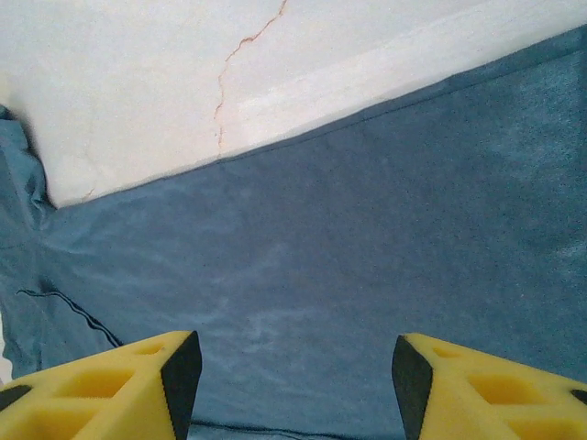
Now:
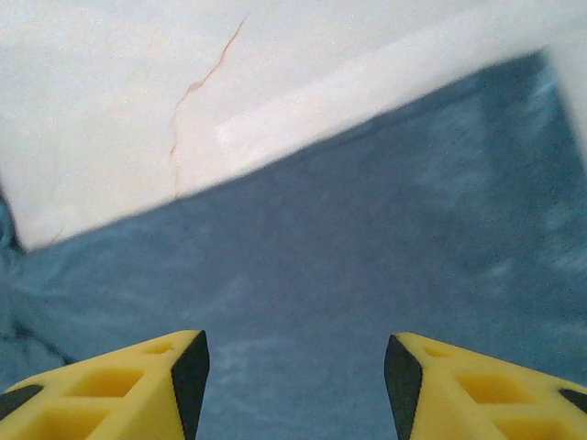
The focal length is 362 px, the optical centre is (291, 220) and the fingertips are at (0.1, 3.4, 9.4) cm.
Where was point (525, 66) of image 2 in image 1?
out of view
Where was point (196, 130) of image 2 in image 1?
[245, 88]
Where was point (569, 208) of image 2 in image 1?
out of view
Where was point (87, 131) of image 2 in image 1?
[128, 87]
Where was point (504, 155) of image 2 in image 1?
out of view
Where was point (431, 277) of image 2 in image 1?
[493, 253]
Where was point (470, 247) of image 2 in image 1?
[542, 223]
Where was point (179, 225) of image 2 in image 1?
[219, 187]
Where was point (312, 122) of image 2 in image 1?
[374, 82]
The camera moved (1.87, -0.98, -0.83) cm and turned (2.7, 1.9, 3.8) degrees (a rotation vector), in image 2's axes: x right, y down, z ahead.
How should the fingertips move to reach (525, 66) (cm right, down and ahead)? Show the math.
Match in image 1: out of view, so can't triangulate
Estimated depth ≈ 12.7 cm
Right of the camera = (x - centre x) * depth / focal length = (525 - 291) * 12.7 / 362 = 8.2 cm
Down from the camera = (y - centre y) * depth / focal length = (66 - 220) * 12.7 / 362 = -5.4 cm
Offset = (right, down, depth) - fingertips = (8.2, -5.4, 12.7) - (0.1, 3.4, 9.4) = (8.1, -8.8, 3.3) cm
Would the fingertips close on that exact spot? no
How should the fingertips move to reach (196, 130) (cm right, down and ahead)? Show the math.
Match in image 1: (245, 88)
Lens distortion: small
Corrected for the turn = (245, 88) rotated by (-2.7, -1.9, -3.8) degrees = (226, 110)
Shift in x = 226 - 196 = 30 px
Pixels from centre = 226 - 291 = -65 px
Depth = (focal length * move right - pixels from centre * move ahead) / shift = (362 * 1.87 - (-65) * (-0.83)) / 30 = (676.94 - 53.95) / 30 = 622.99 / 30 = 20.8 cm
Right of the camera = (x - centre x) * depth / focal length = (196 - 291) * 20.8 / 362 = -5.5 cm
Down from the camera = (y - centre y) * depth / focal length = (130 - 220) * 20.8 / 362 = -5.2 cm
Offset = (right, down, depth) - fingertips = (-5.5, -5.2, 20.8) - (0.1, 3.4, 9.4) = (-5.6, -8.6, 11.4) cm
Would the fingertips close on that exact spot? no
